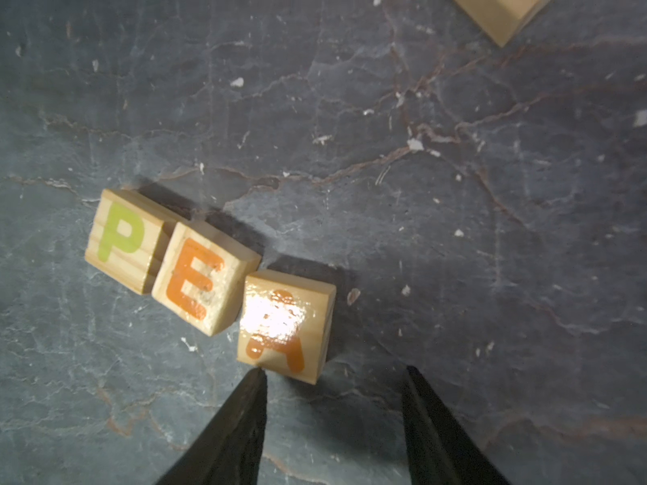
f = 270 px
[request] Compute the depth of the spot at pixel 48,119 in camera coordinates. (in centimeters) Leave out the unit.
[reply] 13
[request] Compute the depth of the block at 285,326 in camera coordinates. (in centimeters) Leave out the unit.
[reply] 9
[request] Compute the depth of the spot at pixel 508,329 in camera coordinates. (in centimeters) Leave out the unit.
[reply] 9
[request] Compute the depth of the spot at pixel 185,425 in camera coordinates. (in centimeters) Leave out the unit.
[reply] 13
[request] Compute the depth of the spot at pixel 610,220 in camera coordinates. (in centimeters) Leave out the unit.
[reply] 8
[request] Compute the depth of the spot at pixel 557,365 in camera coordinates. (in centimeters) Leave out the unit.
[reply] 9
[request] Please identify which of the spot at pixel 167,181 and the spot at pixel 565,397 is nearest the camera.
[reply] spot at pixel 565,397
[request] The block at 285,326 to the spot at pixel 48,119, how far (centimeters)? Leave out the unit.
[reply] 15
